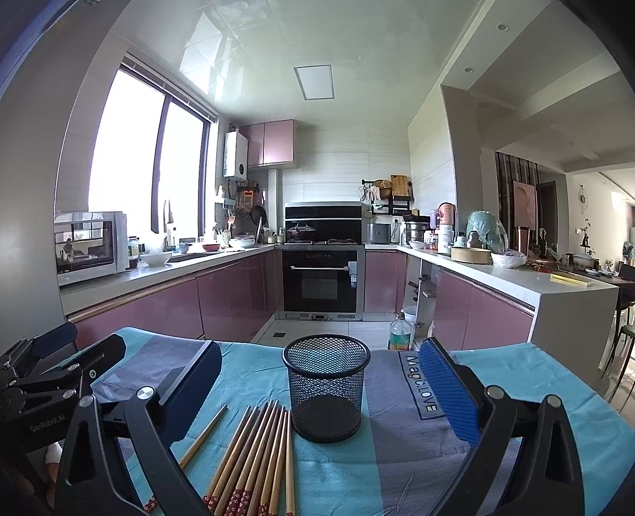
the depth at the surface at <506, 218>? Measure in meters. Round it. Return JSON.
=> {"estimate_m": 2.6}
Tell me the distance between the surface at <506, 218> and the surface at <499, 133>. Measure in meters. Round it. Return JSON.
=> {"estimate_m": 1.2}
What's the camera depth reading for the surface at <499, 133>? Measure in meters. Round it. Return JSON.
=> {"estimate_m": 2.1}
Work out how far the surface at <403, 174> is from the camera's viewpoint. Measure in meters. Round it. Return JSON.
=> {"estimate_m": 2.7}
4.6 meters: is the surface at <239, 108> farther than that from the camera? Return JSON.
=> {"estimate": false}
how far away is the surface at <374, 278> from the camera in this shot
Measure in meters. Round it. Return JSON.
=> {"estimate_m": 2.4}
What's the range from the camera to the surface at <258, 253>? Measure in meters. Round it. Return JSON.
=> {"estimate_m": 2.1}
